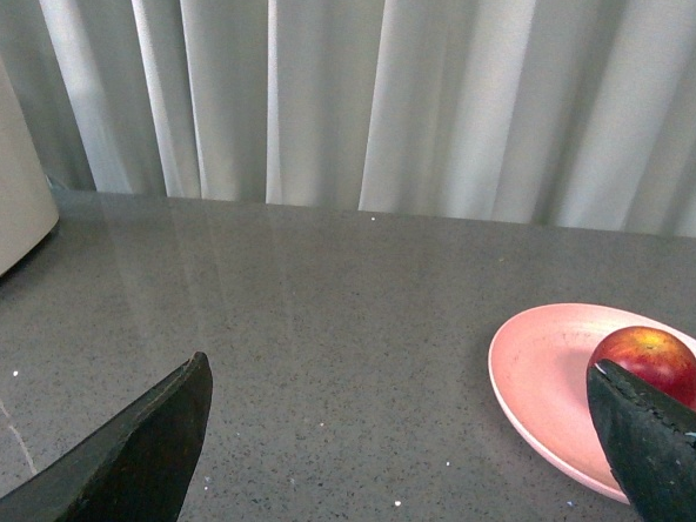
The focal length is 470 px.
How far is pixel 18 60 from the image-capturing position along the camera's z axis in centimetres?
71.8

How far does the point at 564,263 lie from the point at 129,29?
2.265ft

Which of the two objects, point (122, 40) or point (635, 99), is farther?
point (122, 40)

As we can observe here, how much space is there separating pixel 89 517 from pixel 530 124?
0.678 meters

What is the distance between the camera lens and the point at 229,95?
0.688 metres

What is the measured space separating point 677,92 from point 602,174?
12.8 cm

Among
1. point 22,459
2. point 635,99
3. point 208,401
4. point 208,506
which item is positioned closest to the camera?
point 208,401

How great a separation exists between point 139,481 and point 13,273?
65.1 centimetres

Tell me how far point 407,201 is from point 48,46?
0.594m

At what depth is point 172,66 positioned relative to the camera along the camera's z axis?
0.671 meters

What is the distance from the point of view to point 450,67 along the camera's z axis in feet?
2.087

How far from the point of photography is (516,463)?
1.147 ft

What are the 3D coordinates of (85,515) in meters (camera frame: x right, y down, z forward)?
(-0.035, 0.034, 0.061)

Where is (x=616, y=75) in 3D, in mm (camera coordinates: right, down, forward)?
(339, -234, 591)

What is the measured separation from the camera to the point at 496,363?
0.417 m

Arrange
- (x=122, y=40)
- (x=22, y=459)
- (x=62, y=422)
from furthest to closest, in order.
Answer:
(x=122, y=40) > (x=62, y=422) > (x=22, y=459)

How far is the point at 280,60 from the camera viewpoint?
63.0 cm

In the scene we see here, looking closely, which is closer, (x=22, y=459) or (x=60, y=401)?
(x=22, y=459)

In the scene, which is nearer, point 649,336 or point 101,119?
point 649,336

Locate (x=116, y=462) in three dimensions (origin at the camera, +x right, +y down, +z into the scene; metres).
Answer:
(-0.034, 0.030, 0.068)

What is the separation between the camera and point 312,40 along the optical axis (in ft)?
2.056

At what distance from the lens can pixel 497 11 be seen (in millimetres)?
579

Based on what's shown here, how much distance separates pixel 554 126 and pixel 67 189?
80.8cm
